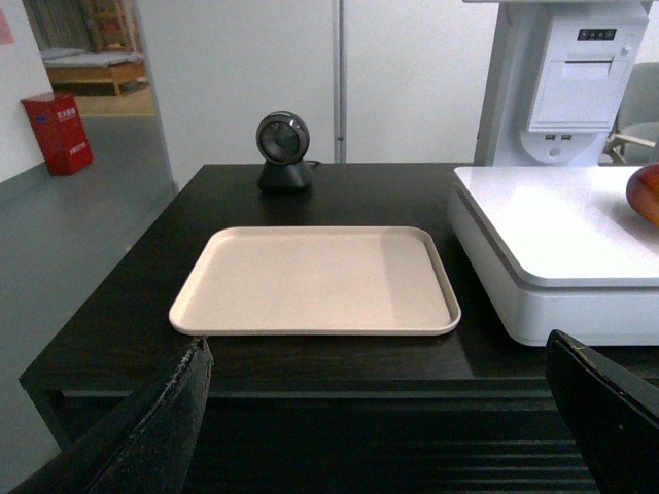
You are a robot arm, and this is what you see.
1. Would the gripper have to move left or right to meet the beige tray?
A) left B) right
A
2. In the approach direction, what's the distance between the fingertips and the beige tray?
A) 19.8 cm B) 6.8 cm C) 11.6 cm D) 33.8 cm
D
